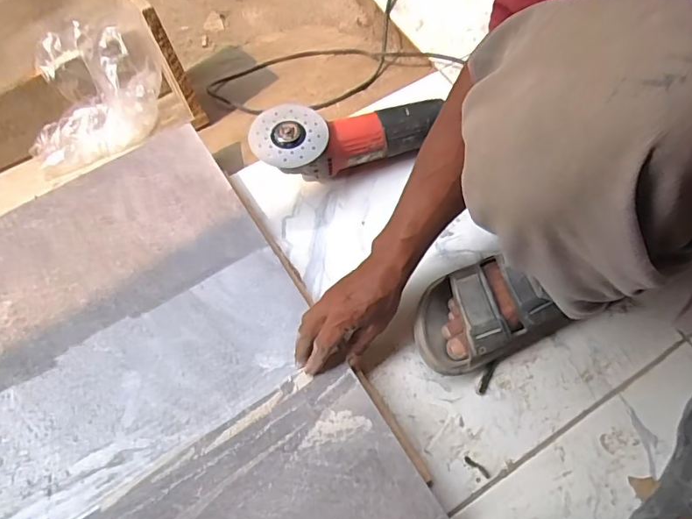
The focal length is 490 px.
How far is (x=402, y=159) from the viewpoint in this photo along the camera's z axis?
2.211ft

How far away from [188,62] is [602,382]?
1023 mm

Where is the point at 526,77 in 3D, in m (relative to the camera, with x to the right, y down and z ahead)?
(0.081, -0.081, 0.211)

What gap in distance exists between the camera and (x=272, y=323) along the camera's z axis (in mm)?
572

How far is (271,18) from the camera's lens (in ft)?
3.843

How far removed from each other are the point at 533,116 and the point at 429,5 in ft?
2.301

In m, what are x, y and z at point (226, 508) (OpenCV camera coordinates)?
(-0.115, 0.241, 0.495)

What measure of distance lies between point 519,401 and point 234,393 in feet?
1.041

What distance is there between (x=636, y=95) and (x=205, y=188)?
21.75 inches

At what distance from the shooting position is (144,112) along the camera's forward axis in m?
0.787

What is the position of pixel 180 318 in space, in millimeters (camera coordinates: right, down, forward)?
(-192, 68, 585)

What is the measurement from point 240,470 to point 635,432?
1.386 ft

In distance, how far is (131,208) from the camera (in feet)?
2.122

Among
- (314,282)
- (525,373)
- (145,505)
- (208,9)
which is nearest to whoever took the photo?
(145,505)

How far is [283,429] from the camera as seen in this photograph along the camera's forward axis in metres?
0.520

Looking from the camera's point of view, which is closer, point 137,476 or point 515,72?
point 515,72

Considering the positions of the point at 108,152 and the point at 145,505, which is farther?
the point at 108,152

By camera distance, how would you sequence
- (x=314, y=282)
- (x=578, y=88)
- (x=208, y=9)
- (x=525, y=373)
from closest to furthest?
(x=578, y=88) < (x=525, y=373) < (x=314, y=282) < (x=208, y=9)

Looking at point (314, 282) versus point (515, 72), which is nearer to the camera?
point (515, 72)

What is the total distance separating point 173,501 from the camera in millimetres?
500

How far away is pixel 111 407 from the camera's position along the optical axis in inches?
21.62

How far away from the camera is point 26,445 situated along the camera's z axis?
539 millimetres

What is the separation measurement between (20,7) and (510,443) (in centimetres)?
144.2
